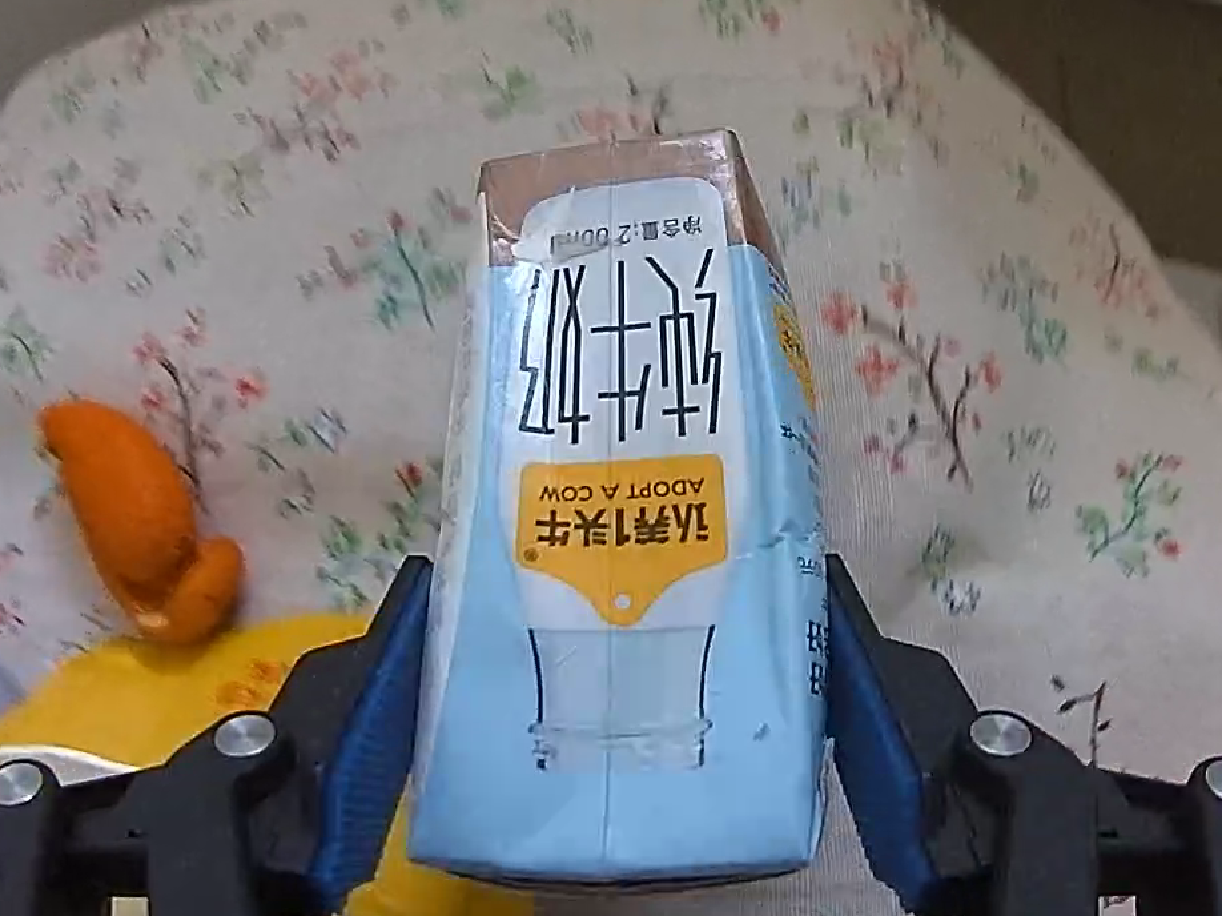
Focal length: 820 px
### After flipping this image so top swaps with bottom, is the yellow packet near (241, 667) on the left or right?
left

### If the left and right halves of the photo were swapped, would the yellow packet near (241, 667) end up in the left half?
no

